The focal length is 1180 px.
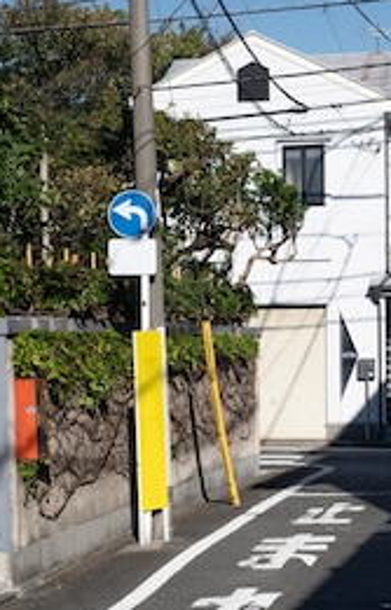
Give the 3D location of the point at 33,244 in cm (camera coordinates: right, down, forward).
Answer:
(-154, -58, 1152)

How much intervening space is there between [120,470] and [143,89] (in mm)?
3710

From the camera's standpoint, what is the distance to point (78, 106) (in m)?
34.0

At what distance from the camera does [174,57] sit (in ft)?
127

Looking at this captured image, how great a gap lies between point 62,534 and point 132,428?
2.05m

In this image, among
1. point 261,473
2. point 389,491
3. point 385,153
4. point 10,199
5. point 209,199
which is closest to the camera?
point 10,199

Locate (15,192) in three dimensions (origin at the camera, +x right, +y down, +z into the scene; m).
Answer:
(-1.66, -1.03, 11.15)

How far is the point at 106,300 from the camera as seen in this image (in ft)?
37.9

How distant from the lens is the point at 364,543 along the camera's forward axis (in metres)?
10.8

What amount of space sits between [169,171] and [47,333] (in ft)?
38.4

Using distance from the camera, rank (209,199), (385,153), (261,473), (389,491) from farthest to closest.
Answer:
(385,153) > (209,199) > (261,473) > (389,491)

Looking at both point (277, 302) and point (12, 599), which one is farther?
point (277, 302)

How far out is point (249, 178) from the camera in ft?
71.2

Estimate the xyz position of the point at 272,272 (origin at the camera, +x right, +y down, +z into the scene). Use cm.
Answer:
(185, -78, 2828)

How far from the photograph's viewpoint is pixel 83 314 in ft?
35.6

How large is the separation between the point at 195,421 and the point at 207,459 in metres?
0.74

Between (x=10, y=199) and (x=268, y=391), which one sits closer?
(x=10, y=199)

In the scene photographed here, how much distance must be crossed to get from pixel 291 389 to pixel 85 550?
18.0 m

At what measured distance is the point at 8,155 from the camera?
11.0m

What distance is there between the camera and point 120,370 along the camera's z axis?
36.8 feet

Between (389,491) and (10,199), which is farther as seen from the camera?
(389,491)

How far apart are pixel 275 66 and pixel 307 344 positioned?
661 cm

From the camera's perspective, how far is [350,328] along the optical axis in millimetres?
27748
